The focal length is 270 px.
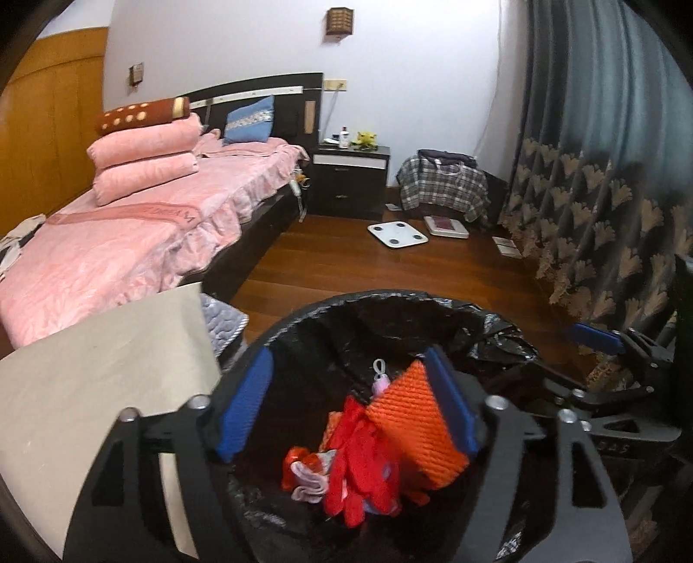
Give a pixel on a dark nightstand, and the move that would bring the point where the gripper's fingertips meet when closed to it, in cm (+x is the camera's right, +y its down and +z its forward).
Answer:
[351,182], offset (1.5, -69.1, 148.6)

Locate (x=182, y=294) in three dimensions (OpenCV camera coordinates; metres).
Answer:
(-0.251, 0.015, 0.347)

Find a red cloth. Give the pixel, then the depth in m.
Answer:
(359, 459), 0.253 m

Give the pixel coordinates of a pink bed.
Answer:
[112, 234]

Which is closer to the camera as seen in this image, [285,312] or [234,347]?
[234,347]

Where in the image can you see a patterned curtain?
(606,216)

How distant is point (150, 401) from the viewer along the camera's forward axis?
0.201 m

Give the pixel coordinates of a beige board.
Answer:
[95,380]

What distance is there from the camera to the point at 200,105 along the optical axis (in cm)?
164.3

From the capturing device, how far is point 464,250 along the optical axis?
152.4 centimetres

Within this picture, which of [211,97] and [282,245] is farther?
[211,97]

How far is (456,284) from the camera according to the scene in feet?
4.099

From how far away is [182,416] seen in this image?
63 millimetres

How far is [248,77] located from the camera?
1.539 meters

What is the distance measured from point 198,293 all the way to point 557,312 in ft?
4.955

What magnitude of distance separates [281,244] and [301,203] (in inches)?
14.53

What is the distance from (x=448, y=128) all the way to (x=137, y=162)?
78.35 inches

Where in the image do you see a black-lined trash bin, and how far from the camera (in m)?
[390, 303], 0.329 m

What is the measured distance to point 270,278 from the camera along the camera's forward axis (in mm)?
1208

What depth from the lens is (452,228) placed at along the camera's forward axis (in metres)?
1.665

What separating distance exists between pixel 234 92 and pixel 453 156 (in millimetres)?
1762

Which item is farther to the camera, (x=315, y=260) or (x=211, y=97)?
(x=211, y=97)

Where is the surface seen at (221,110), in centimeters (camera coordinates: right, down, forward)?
(-104.2, -143.6, 165.9)
